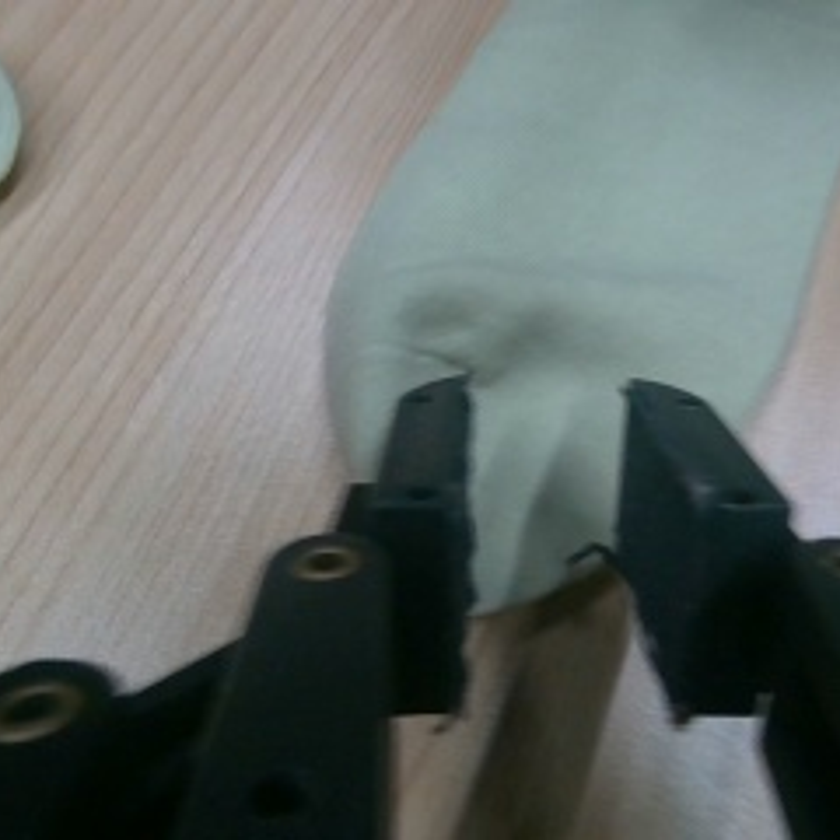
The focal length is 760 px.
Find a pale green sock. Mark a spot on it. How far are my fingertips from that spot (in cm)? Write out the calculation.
Where the fingertips would meet: pixel (541, 471), depth ~ 11.4 cm
Pale green sock: pixel (582, 253), depth ~ 13.1 cm
Forward = object depth - fingertip depth = 13.1 - 11.4 = 1.7 cm
Right of the fingertips ~ 0.9 cm
Down from the fingertips ~ -3.6 cm
Straight-line distance = sqrt(forward**2 + right**2 + down**2) = sqrt(1.7**2 + 0.9**2 + (-3.6)**2) = 4.1 cm
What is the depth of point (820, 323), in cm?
13.2
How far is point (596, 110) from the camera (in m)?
0.153
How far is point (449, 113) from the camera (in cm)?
15.2
